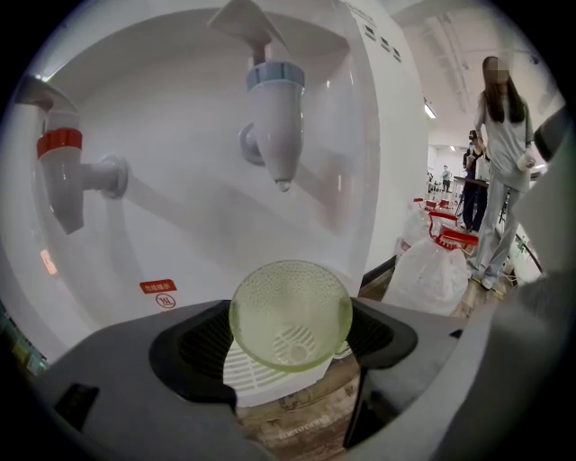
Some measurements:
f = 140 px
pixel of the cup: (291, 311)
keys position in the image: keys not found
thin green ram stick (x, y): not in frame
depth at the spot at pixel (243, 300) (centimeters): 9.5
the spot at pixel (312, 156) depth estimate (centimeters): 10.4
